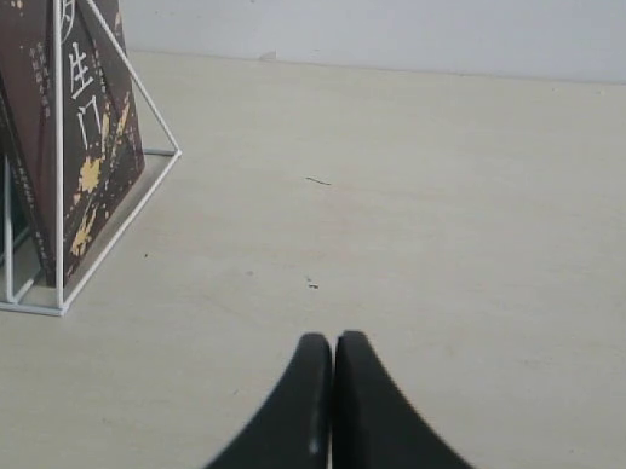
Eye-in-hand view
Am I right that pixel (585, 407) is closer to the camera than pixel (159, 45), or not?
yes
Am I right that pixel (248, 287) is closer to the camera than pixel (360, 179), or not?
yes
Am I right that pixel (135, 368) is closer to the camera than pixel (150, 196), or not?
yes
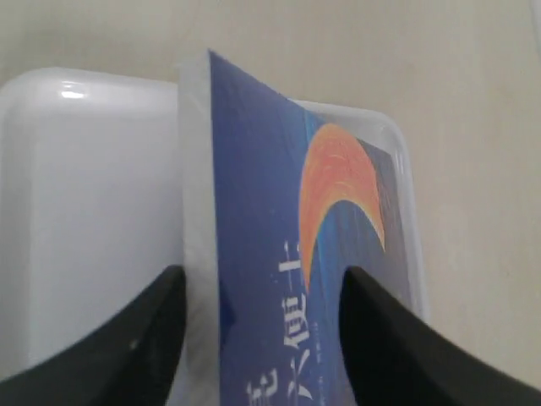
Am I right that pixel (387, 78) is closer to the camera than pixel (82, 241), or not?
no
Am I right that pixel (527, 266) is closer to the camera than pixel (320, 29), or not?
no
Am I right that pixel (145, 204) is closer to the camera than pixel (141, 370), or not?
no
